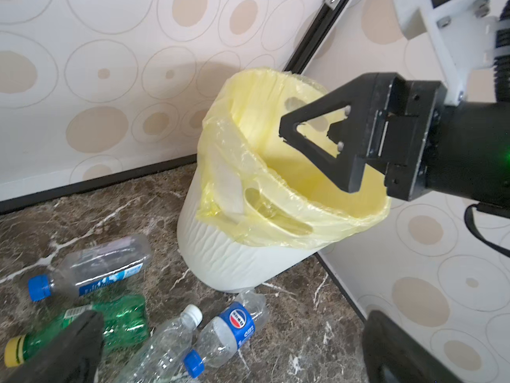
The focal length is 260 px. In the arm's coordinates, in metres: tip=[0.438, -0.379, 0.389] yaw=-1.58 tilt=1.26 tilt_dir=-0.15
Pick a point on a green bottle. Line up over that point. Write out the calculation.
Green bottle: at (127, 330)
Going straight down, the gripper lands: below the picture
Offset right in the picture ≈ -0.010 m
Offset up in the picture ≈ 0.076 m
Picture right, in the arm's axes = (cos(yaw), sin(yaw)) = (cos(-1.58), sin(-1.58)) = (-0.009, -1.000)
Picture up, in the arm's axes = (-sin(yaw), cos(yaw)) = (1.000, -0.009)
Move = offset right · picture right + offset up · picture up = -0.010 · (-0.009, -1.000) + 0.076 · (1.000, -0.009) = (0.076, 0.009) m
Target = tip + move = (0.438, -0.379) + (0.076, 0.009) = (0.514, -0.370) m
Length of the move = √(0.076² + 0.009²) = 0.077 m
Lined up before moving (within 0.02 m)? 0.077 ≥ 0.02, so no
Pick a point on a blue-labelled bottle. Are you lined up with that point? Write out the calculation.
Blue-labelled bottle: at (244, 317)
Going straight down, the gripper lands: below the picture
Offset right in the picture ≈ 0.164 m
Offset up in the picture ≈ 0.112 m
Picture right, in the arm's axes = (cos(yaw), sin(yaw)) = (cos(-1.58), sin(-1.58)) = (-0.009, -1.000)
Picture up, in the arm's axes = (-sin(yaw), cos(yaw)) = (1.000, -0.009)
Move = offset right · picture right + offset up · picture up = 0.164 · (-0.009, -1.000) + 0.112 · (1.000, -0.009) = (0.111, -0.165) m
Target = tip + move = (0.438, -0.379) + (0.111, -0.165) = (0.549, -0.544) m
Length of the move = √(0.111² + (-0.165)²) = 0.199 m
Lined up (within 0.02 m)? 0.199 ≥ 0.02, so no
